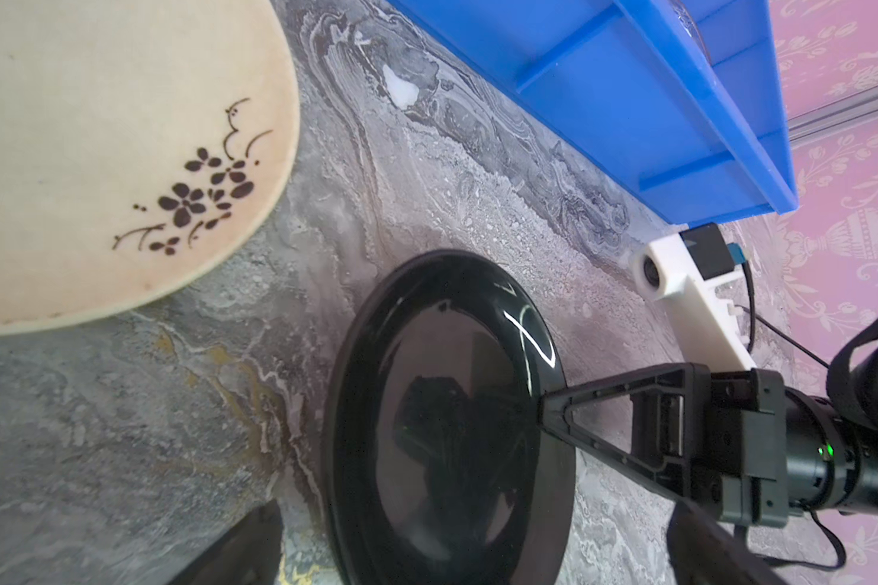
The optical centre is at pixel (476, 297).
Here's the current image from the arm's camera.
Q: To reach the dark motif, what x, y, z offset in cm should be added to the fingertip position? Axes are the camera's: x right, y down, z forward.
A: [-9.1, -8.0, 3.6]
